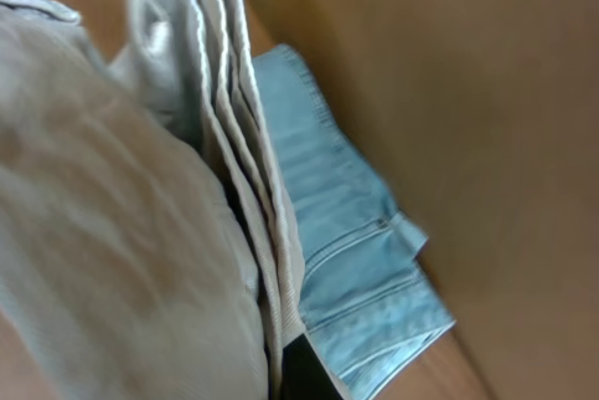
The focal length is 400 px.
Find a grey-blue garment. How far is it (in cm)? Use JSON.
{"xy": [373, 312], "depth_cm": 30.5}
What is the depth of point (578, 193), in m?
0.21
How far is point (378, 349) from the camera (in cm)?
29.0
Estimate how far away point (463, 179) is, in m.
0.27
